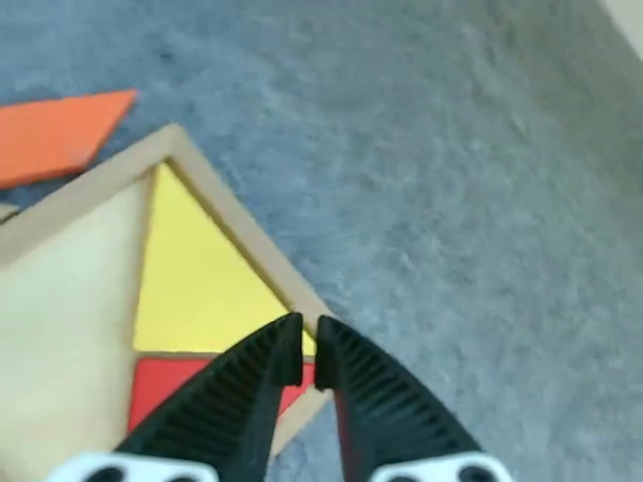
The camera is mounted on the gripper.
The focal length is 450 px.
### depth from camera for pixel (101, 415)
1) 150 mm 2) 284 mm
1

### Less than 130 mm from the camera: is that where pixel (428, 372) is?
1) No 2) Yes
1

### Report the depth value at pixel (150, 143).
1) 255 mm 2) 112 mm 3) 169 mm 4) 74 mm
3

